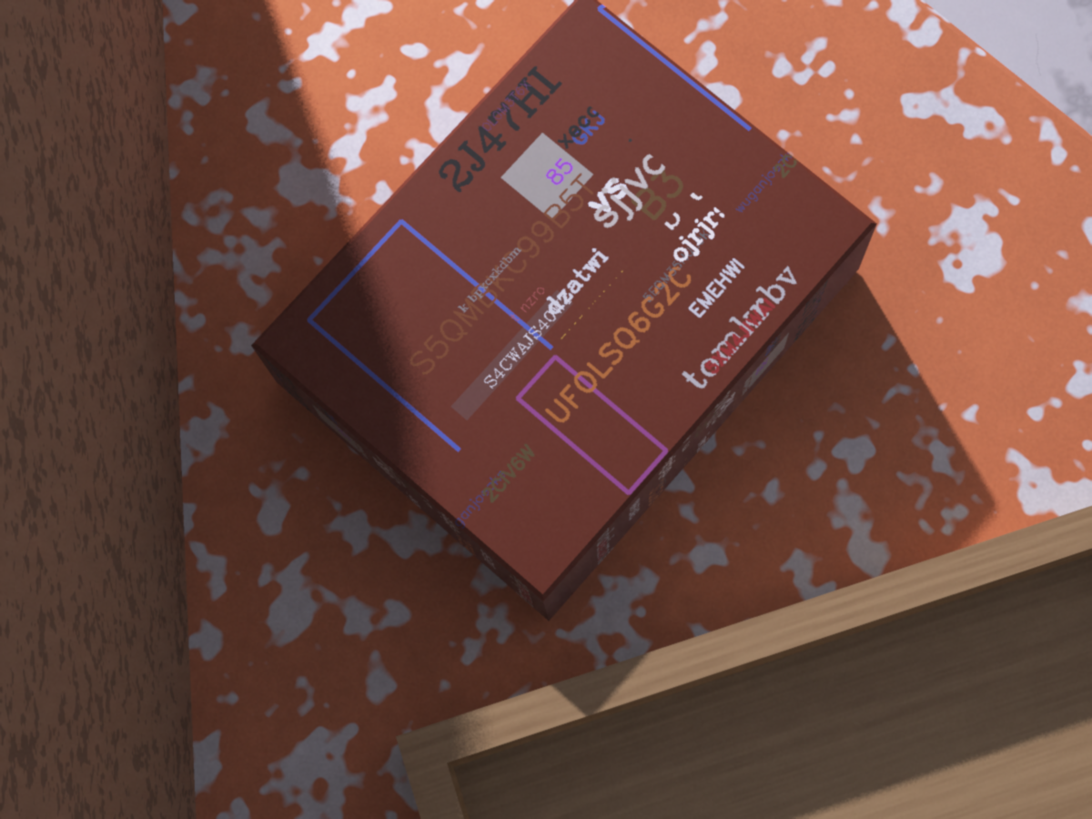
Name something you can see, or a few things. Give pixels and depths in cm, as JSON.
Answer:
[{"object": "box", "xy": [566, 301], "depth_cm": 34.2}]

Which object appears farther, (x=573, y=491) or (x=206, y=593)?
(x=206, y=593)

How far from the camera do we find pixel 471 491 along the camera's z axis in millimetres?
335

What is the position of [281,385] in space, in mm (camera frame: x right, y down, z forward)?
(-49, -4, 366)

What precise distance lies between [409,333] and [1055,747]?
135mm

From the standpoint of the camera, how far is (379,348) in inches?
13.45

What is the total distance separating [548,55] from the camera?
13.89 inches

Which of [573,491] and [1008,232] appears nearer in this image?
[573,491]

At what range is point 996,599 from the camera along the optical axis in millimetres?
353

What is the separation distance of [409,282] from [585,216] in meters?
0.033

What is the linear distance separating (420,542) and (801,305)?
0.270ft

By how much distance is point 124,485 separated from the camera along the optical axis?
320mm

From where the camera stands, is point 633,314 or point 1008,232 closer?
point 633,314

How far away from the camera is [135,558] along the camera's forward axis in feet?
1.059

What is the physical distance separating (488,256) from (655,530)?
6.0cm

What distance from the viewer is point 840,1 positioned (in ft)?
1.259

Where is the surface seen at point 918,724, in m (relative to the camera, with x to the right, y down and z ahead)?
(0.066, 0.056, 0.348)

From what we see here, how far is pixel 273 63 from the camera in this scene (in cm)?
38.5
